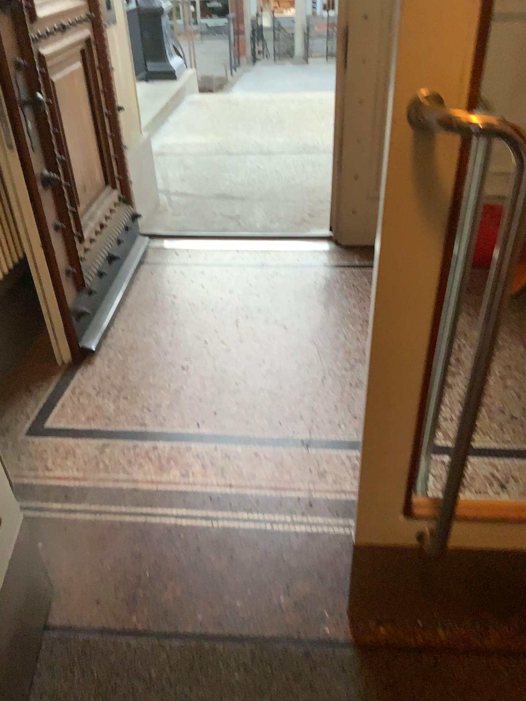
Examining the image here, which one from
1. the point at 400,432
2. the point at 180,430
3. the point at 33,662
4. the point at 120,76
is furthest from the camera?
the point at 120,76

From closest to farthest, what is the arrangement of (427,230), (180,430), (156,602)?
(427,230), (156,602), (180,430)

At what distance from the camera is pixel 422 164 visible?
84 centimetres

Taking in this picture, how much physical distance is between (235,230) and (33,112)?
163cm

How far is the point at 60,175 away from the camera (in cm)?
224

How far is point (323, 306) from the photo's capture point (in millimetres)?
2758

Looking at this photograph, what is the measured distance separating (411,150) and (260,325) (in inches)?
72.4

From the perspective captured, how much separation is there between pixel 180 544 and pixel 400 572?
626mm

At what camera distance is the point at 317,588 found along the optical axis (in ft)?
5.11

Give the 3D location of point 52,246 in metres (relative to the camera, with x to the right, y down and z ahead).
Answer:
(-0.83, -0.38, 2.30)

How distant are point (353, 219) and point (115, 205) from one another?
1.31m

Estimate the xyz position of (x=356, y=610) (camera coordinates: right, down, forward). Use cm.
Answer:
(24, 69, 150)

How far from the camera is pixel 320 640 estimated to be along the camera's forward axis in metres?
1.44

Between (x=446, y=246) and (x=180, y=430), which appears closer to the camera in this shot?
(x=446, y=246)

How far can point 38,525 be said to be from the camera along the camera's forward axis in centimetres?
174

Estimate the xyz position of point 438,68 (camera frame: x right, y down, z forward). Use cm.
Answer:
(23, -36, 77)

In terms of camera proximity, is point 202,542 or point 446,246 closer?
point 446,246

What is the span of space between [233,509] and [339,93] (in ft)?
7.57

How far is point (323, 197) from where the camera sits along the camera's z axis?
3.95 metres

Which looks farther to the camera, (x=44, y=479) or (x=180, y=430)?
(x=180, y=430)

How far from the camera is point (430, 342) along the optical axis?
3.40 feet

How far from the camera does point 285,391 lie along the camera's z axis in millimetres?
2252

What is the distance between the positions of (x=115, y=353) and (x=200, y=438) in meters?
0.67
